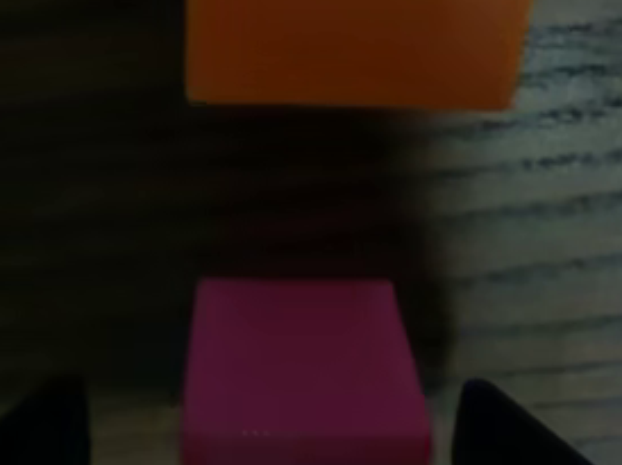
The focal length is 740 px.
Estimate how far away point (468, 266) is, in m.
0.097
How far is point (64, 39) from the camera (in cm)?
8.3
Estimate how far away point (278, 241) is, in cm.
9.5
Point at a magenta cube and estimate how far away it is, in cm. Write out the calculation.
Position in the image: (307, 400)
Edge pixels: (182, 418), (427, 418)
Apparent span = 427 - 182 = 245 px
True span ≈ 2.5 cm
Depth = focal length * true span / apparent span = 740 * 2.5 / 245 = 7.6 cm
